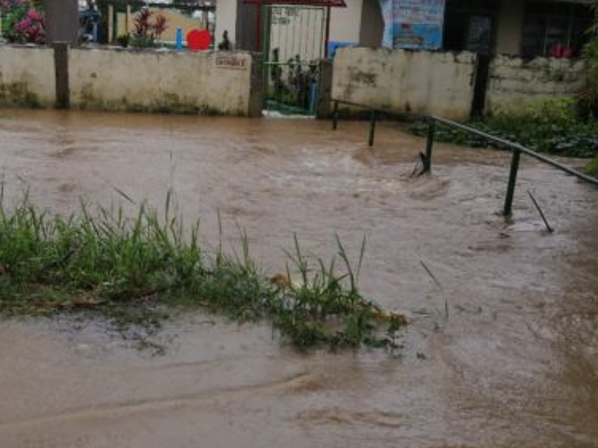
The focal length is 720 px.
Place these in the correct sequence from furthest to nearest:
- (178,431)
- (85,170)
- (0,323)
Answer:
1. (85,170)
2. (0,323)
3. (178,431)

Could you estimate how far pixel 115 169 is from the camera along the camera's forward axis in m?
7.54

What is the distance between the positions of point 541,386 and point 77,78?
412 inches

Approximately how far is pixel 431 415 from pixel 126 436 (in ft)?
4.10

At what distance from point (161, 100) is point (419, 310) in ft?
30.3

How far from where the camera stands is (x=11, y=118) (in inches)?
426

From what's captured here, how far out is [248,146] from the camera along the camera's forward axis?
9.81 meters

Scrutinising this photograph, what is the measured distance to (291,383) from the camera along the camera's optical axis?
321 cm

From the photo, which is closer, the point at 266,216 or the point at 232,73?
the point at 266,216

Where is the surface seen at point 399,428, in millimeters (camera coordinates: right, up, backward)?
(398, -809, -2960)

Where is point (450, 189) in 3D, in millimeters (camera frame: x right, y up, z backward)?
(1637, 378, -7862)

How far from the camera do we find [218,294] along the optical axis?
3971mm

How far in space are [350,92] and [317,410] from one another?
34.5 ft

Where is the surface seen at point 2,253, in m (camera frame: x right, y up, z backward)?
(-1.69, -0.17, -4.02)

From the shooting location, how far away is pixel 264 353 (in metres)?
3.47

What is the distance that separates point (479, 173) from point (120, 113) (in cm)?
636

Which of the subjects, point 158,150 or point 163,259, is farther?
point 158,150

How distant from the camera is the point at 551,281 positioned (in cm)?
500

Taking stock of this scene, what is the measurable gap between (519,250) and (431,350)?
91.9 inches

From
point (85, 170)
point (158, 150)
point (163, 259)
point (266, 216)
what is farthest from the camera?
point (158, 150)

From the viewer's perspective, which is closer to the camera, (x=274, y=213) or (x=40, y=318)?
(x=40, y=318)

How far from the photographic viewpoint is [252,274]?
4.26 m

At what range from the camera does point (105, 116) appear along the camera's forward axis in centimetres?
1174
